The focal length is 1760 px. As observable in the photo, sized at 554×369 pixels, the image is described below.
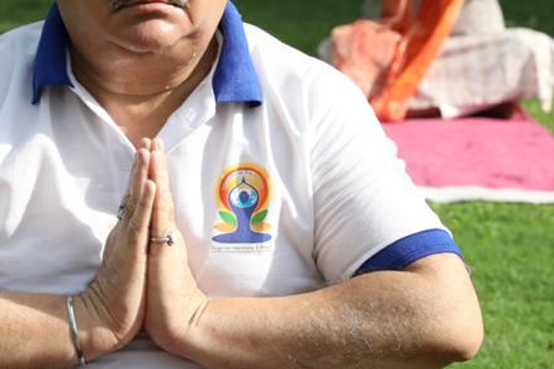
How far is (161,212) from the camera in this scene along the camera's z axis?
7.94 ft

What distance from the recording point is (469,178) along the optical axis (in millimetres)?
6369

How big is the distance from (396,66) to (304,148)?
525 cm

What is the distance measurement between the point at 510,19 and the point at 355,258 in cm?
896

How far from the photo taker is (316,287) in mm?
2627

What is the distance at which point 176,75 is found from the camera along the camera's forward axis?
8.65ft

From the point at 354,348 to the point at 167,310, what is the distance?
268 millimetres

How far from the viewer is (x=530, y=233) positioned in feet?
18.6

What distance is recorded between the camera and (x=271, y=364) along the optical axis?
247cm

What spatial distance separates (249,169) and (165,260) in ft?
0.73

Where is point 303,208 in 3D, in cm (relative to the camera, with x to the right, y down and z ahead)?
(4, 4, 257)

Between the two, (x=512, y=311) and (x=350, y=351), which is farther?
(x=512, y=311)

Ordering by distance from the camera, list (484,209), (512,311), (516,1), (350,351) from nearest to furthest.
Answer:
(350,351)
(512,311)
(484,209)
(516,1)

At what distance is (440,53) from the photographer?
779 centimetres

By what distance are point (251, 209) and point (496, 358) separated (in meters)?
1.98

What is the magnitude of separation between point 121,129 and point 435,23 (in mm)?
5333

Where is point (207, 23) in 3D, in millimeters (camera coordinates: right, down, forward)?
(-104, -239, 2603)

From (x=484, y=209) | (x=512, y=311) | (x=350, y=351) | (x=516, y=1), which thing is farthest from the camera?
(x=516, y=1)

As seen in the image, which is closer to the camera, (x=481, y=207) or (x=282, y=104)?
(x=282, y=104)

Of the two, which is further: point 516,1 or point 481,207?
point 516,1

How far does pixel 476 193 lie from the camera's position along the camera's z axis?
6.14 m

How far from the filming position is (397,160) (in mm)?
2698

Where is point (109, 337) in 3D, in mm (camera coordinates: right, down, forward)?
(-233, 214, 2451)
